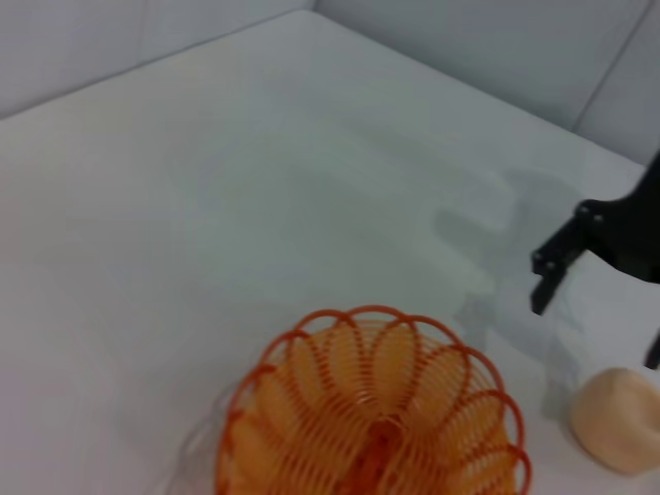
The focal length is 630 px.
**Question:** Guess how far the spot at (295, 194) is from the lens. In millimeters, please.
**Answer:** 496

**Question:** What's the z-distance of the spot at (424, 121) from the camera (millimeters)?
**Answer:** 692

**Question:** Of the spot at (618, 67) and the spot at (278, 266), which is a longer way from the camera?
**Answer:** spot at (618, 67)

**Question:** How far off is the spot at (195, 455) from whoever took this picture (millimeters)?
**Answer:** 299

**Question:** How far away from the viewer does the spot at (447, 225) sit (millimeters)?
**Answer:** 537

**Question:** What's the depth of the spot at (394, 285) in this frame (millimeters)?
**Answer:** 449

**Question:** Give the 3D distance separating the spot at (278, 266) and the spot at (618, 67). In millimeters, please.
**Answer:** 577

